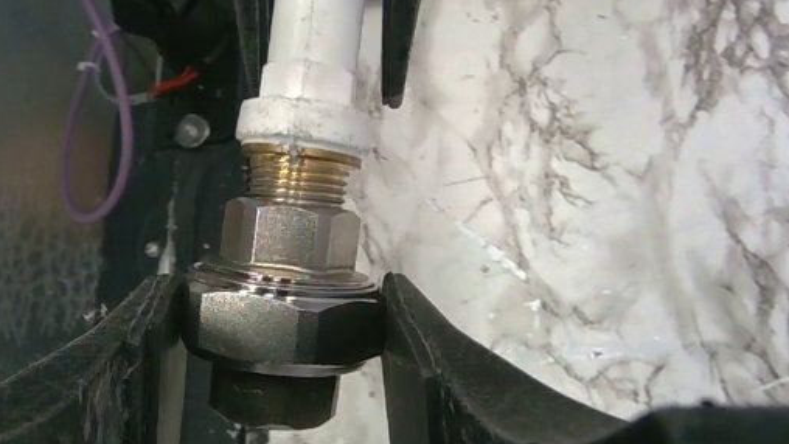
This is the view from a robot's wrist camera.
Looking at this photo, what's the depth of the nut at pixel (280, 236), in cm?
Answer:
12.6 cm.
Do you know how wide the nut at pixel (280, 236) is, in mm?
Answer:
12 mm.
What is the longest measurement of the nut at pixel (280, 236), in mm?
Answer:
27 mm.
